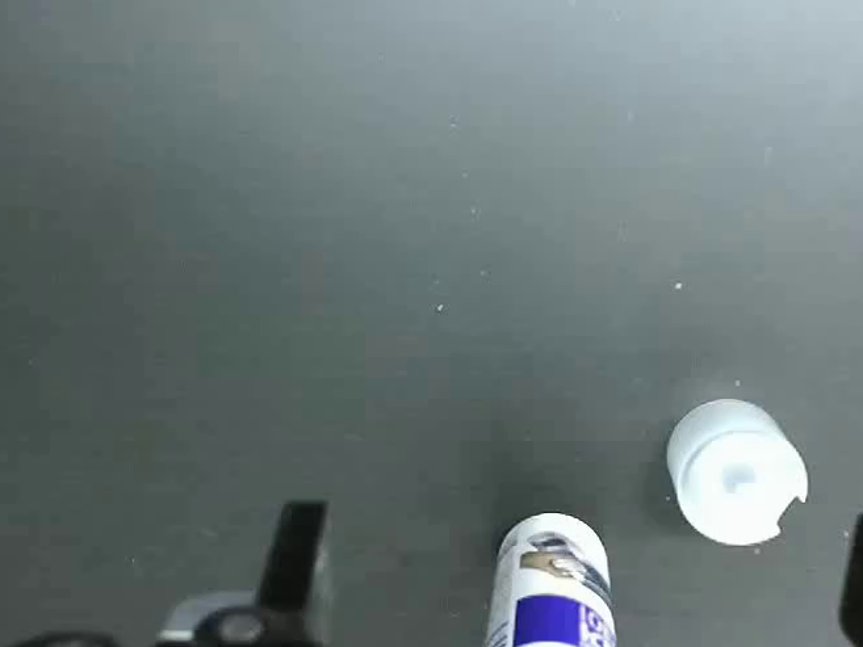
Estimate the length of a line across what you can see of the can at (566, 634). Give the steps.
Real span ≈ 5.7 cm
Edges: (486, 643), (614, 629)
Span in the image = √((614 - 486)² + (643 - 629)²) = 129 px
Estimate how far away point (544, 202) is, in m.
0.48
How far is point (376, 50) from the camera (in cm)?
46.9
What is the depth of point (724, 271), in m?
0.48
